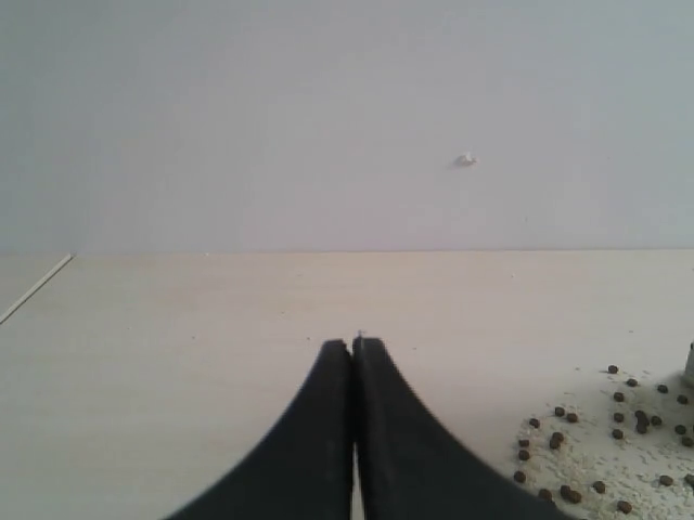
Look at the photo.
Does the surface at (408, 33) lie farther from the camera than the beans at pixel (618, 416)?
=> yes
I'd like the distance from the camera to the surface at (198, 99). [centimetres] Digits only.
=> 62.4
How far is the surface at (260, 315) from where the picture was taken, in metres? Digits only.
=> 0.569
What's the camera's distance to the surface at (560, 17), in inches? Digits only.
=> 22.9
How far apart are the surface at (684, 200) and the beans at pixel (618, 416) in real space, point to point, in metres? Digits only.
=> 0.384
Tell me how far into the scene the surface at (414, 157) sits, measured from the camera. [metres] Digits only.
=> 0.654
